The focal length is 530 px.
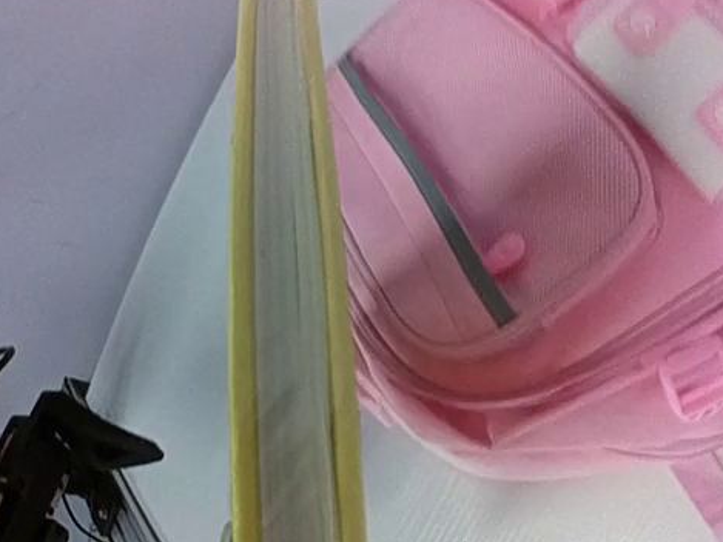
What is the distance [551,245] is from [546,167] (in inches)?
1.46

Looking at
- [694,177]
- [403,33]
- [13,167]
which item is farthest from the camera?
[13,167]

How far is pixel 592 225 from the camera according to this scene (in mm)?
215

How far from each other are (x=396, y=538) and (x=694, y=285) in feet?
0.91

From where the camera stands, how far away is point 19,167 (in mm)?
634

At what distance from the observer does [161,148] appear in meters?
0.77

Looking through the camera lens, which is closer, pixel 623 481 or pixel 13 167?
pixel 623 481

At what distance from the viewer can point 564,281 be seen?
0.22 m

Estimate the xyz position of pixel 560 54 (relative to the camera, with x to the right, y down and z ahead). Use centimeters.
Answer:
(9.8, -10.7, 23.5)

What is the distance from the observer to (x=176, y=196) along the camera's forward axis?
30.52 inches

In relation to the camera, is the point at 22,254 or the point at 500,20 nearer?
the point at 500,20

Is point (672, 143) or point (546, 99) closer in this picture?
point (672, 143)

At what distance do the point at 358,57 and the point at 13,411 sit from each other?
0.79 meters

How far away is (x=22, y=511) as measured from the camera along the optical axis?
0.806 ft

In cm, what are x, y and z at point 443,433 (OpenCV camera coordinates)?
(4.4, 8.6, 27.2)

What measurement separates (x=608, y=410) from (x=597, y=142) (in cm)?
12.2

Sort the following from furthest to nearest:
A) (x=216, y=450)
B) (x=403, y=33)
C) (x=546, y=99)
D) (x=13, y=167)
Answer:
(x=13, y=167)
(x=216, y=450)
(x=403, y=33)
(x=546, y=99)

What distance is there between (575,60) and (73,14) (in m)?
0.69

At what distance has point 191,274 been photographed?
66.6cm

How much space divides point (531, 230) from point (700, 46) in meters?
0.11

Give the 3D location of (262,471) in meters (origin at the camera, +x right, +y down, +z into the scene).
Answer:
(-0.011, 0.023, 0.058)

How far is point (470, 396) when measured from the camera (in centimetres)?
25.3

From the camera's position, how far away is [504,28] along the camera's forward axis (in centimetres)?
26.2
